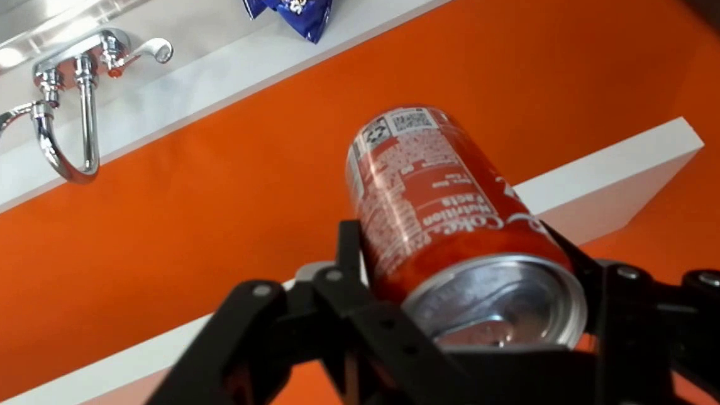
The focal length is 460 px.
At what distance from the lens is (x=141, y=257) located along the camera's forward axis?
2.157 feet

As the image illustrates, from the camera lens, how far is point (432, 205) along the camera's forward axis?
130 mm

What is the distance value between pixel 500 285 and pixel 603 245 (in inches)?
18.23

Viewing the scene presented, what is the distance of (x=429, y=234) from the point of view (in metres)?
0.122

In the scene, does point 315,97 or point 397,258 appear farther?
point 315,97

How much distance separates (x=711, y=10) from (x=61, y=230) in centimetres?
95.9

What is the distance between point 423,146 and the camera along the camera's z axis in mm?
155

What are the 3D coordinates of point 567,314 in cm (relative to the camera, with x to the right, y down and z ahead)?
(5.9, 3.2, 13.2)

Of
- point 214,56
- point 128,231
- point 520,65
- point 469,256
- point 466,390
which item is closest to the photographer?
point 466,390

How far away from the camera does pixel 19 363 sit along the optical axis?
0.649m

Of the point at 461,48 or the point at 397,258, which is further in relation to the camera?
the point at 461,48

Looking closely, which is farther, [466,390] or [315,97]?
[315,97]

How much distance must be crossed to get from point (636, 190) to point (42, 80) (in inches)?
29.28

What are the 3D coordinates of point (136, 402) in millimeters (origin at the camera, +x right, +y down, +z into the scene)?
(-202, 181, 415)

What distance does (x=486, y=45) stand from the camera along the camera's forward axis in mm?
648

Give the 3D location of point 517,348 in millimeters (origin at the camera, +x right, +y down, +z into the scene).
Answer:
(34, 32, 100)

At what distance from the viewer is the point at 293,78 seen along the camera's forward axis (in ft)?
2.295

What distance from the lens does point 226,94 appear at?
2.297 feet

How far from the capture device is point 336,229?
23.67 inches

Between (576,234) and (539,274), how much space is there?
0.363m

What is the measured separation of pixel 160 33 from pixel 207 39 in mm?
68

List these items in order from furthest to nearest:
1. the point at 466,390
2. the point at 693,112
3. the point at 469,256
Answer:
the point at 693,112 → the point at 469,256 → the point at 466,390
